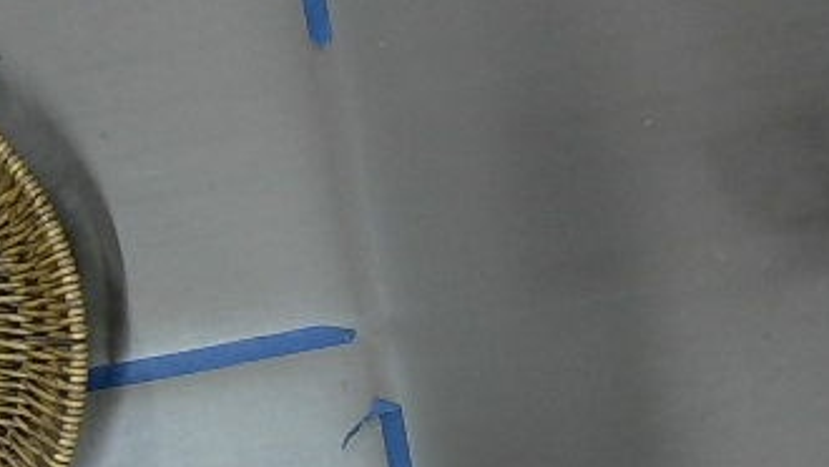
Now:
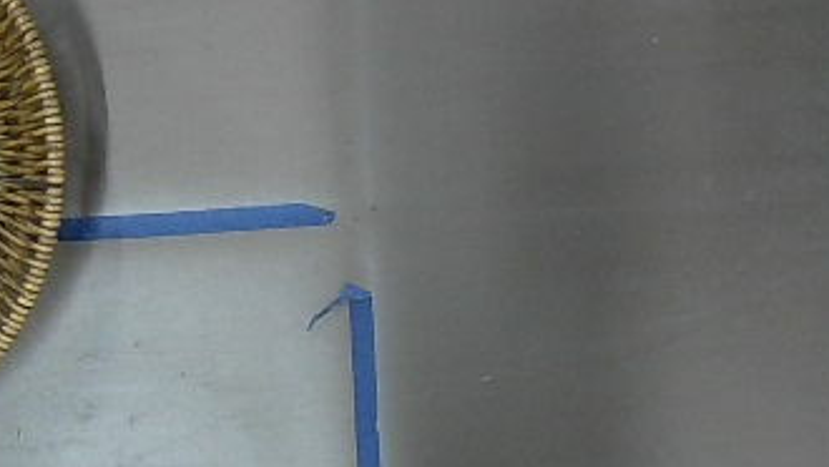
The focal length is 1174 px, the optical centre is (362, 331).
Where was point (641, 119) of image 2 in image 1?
[646, 201]
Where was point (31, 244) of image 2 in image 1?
[62, 400]
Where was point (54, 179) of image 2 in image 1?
[76, 335]
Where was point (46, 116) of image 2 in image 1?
[63, 275]
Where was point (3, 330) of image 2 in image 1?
out of view
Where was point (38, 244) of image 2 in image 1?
[69, 399]
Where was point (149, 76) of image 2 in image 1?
[159, 221]
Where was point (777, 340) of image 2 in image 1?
[813, 402]
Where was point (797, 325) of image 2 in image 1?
out of view
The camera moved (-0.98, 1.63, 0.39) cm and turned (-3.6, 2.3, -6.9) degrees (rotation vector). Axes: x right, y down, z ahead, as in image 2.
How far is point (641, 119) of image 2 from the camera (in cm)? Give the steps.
In image 1: (646, 201)
Lens distortion: small
Without the rotation = (646, 201) rotated by (3.6, -2.3, 6.9) degrees = (617, 160)
Disparity in y = 160 − 119 = 41 px
Pixels from centre = 160 − 331 = -171 px
Depth = (focal length × move down − pixels from centre × move ahead) ÷ disparity = (1174 × 1.63 − (-171) × 0.39) ÷ 41 = (1913.62 − (-66.69)) ÷ 41 = 1980.31 ÷ 41 = 48.3 cm
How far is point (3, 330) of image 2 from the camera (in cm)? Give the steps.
In image 1: out of view, so can't triangulate
Depth by eye ≈ 46.3 cm
